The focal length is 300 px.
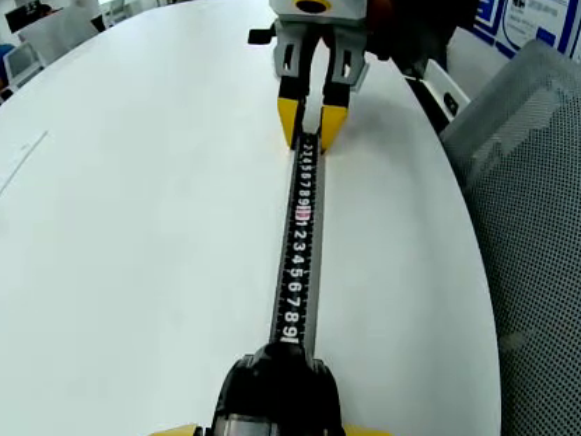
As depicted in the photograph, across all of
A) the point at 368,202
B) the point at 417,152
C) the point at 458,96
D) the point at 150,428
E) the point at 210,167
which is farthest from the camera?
the point at 458,96

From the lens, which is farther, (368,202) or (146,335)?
(368,202)

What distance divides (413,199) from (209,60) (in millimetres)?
428

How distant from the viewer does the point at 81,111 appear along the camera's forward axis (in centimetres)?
39.1

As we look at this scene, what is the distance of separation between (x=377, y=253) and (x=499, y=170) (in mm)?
180

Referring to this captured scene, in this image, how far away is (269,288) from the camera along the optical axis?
0.628 feet

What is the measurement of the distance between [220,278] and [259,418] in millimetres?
133

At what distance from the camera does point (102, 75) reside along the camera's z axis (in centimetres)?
50.7

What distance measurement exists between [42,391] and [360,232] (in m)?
0.272

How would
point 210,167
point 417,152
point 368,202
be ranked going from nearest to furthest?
point 368,202
point 210,167
point 417,152

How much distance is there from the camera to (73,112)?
396 mm

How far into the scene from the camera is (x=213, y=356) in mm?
160

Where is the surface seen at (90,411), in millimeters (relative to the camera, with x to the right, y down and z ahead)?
(-131, 116, 129)

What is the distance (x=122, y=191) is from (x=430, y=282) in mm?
277

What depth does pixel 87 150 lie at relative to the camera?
1.009ft

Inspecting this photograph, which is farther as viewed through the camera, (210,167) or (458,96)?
(458,96)

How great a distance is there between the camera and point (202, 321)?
0.175m

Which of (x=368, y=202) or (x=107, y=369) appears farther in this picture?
(x=368, y=202)

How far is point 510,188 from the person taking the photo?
0.236 m

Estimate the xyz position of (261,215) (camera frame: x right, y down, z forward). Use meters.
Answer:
(-0.023, -0.002, 0.232)

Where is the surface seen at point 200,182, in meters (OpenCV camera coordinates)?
(-0.078, -0.033, 0.256)

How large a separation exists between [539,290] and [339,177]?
7.85 inches

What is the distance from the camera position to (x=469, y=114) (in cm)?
28.4
